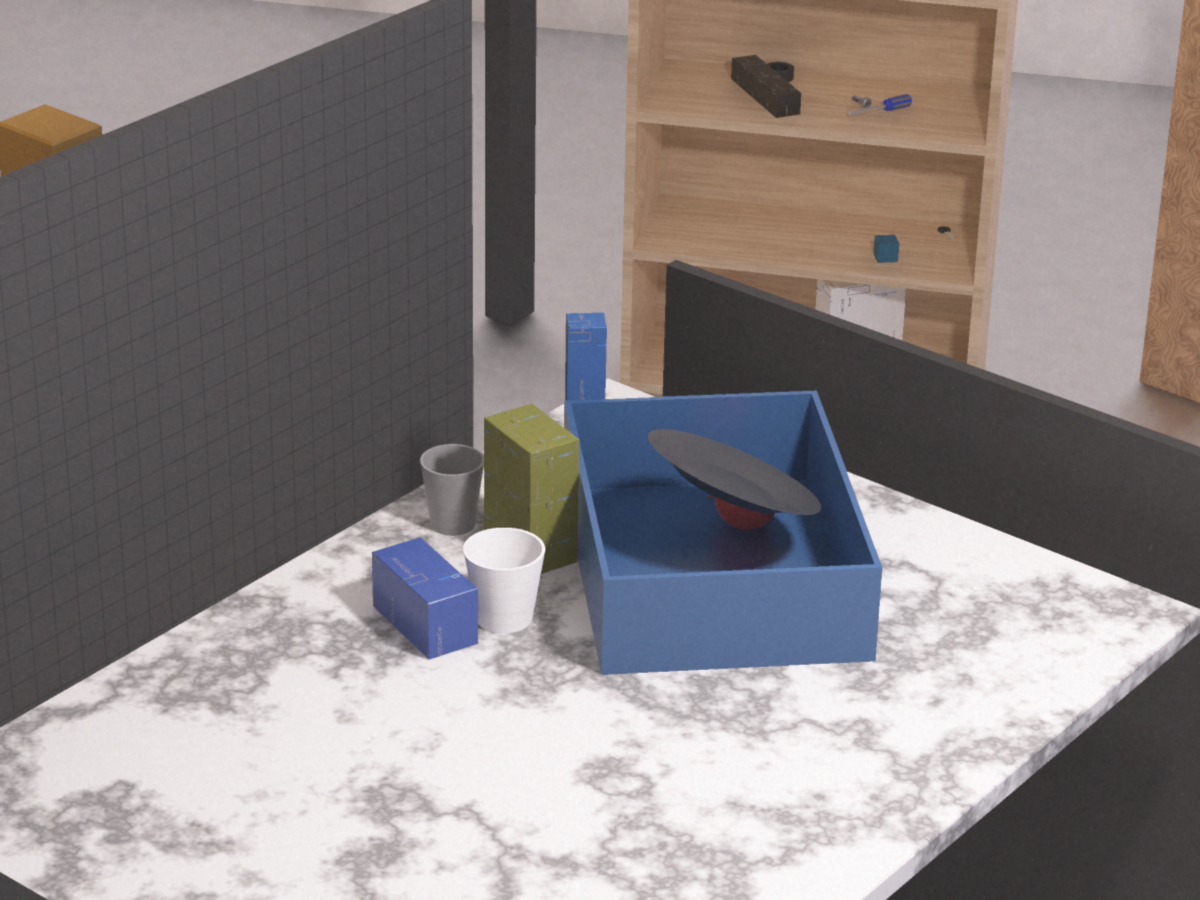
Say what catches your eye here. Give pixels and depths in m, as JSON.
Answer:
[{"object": "cup", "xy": [504, 576], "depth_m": 3.280}, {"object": "box", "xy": [425, 598], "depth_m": 3.253}]

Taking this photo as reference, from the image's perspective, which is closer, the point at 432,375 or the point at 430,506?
the point at 430,506

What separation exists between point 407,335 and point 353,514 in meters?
0.24

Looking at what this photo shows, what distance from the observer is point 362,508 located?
3.93 m

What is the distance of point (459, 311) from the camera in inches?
155.84

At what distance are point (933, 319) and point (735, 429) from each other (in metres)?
1.93

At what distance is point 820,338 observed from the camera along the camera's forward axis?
3779 millimetres

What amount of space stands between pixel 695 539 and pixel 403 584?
1.289ft

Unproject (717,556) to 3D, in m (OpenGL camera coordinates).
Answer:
(0.135, -0.122, -3.473)

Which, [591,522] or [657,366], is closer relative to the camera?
[591,522]

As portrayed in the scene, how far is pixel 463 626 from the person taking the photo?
10.780ft

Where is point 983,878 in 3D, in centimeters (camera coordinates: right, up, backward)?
(50.1, -56.0, -395.5)

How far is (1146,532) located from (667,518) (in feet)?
1.86

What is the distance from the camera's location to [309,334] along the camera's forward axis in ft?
12.23

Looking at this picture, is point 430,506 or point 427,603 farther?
point 430,506

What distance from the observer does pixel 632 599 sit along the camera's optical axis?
10.557 feet

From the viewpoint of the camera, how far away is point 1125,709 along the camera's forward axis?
3695 mm

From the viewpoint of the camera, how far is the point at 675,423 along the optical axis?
357.2 centimetres
